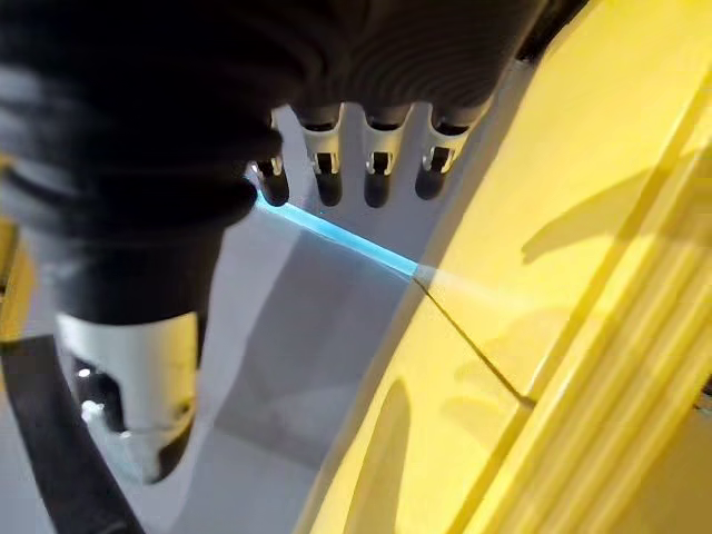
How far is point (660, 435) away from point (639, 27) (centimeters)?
About 21.6cm, straight-line.
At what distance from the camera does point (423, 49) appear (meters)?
I'd estimate 0.079m.
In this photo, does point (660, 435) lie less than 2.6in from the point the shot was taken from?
nope
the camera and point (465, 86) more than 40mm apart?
yep
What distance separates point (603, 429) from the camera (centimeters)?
That's 13.9cm.
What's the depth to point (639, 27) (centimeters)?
Approximately 19.3cm.
